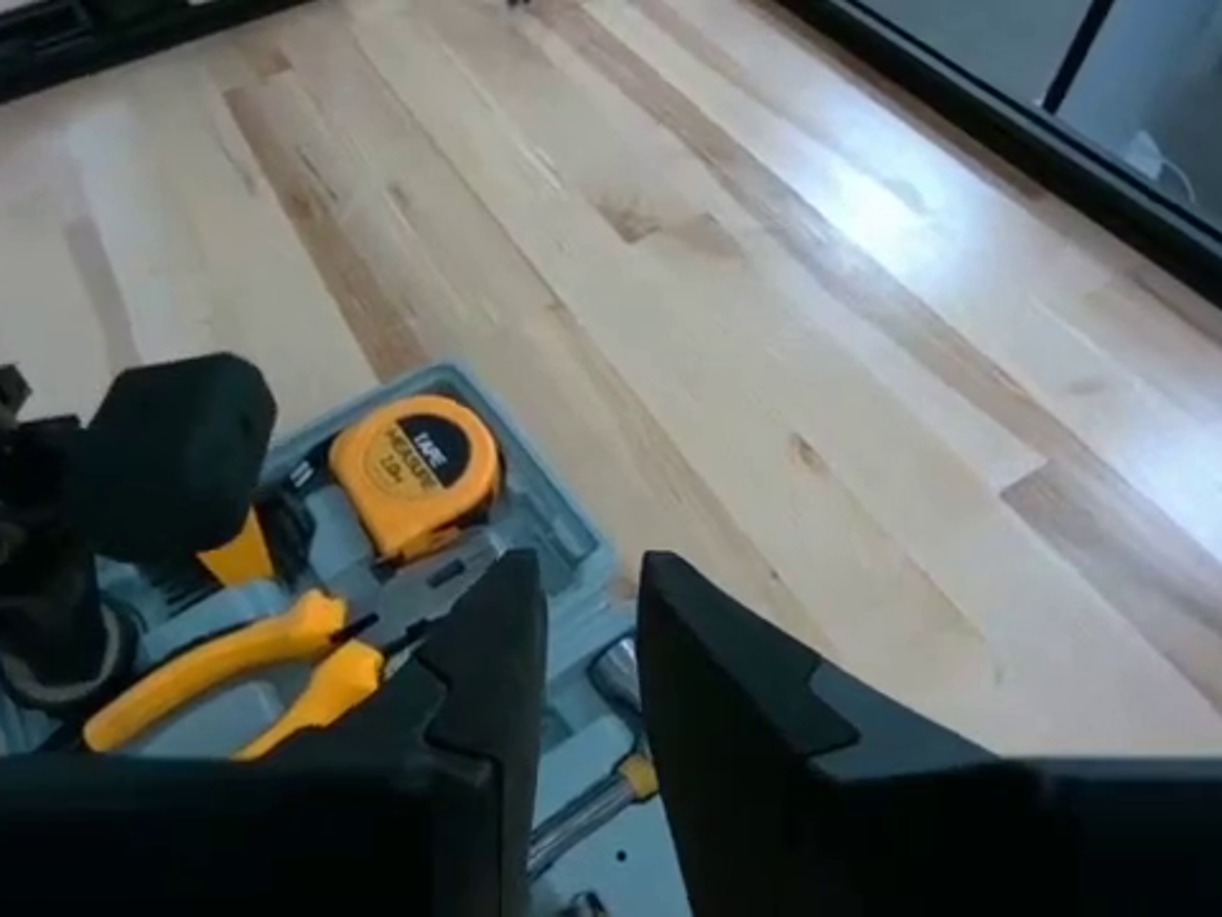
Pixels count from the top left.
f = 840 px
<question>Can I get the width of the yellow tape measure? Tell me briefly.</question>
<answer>Probably around 56 millimeters.</answer>
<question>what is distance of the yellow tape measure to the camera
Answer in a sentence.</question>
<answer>It's roughly 311 millimeters from the lens.</answer>
